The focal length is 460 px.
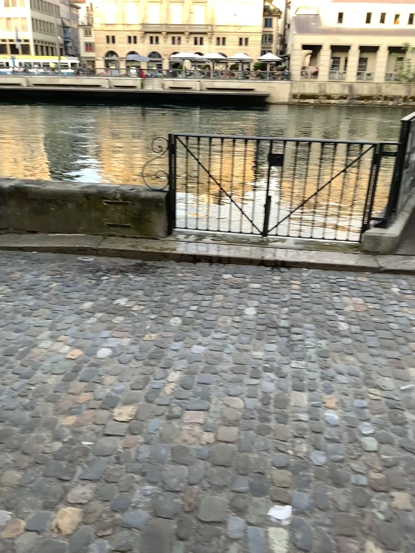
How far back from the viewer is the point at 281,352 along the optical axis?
2850mm

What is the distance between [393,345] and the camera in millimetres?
2936

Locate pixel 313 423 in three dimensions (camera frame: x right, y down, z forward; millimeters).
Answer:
(505, 714, 2217)

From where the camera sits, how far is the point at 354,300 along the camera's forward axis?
11.8 feet

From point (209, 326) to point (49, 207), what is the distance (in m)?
2.61

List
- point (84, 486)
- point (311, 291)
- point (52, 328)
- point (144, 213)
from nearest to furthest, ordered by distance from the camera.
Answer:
point (84, 486) < point (52, 328) < point (311, 291) < point (144, 213)

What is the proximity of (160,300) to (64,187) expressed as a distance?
2008mm

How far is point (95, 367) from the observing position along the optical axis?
2.66 metres

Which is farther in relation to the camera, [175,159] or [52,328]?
[175,159]

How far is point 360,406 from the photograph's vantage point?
92.5 inches

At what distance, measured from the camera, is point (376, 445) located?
6.82ft

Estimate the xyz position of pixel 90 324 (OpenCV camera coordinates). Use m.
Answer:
(-0.81, 0.34, 3.18)

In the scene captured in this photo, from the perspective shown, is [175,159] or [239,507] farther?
[175,159]

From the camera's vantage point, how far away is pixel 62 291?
3.70 meters

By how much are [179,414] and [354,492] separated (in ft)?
2.83

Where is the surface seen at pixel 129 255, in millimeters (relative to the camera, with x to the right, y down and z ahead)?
(-775, -197, 4547)

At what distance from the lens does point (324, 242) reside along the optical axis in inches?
186

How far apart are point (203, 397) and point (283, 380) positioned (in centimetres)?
47

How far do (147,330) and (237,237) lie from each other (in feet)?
6.50

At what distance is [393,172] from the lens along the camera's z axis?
173 inches

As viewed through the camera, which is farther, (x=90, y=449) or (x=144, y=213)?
(x=144, y=213)

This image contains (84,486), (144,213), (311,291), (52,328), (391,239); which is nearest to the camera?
(84,486)

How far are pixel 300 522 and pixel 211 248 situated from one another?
3.16 metres
